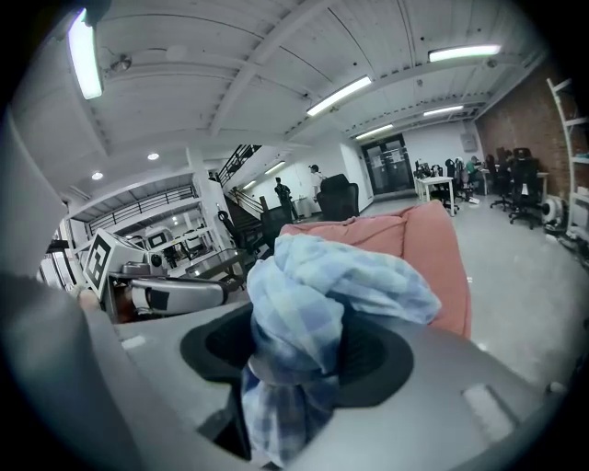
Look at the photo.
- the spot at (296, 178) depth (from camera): 459.0 cm
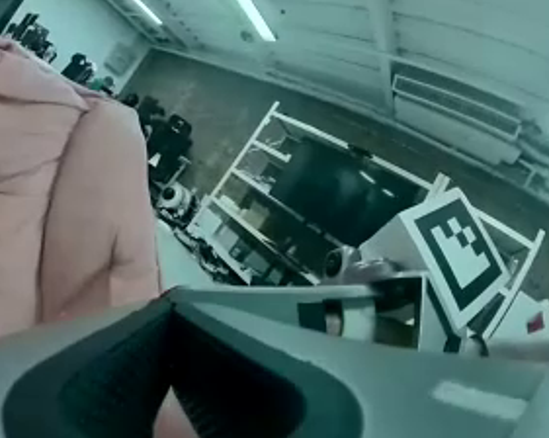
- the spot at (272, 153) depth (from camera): 347.5 cm
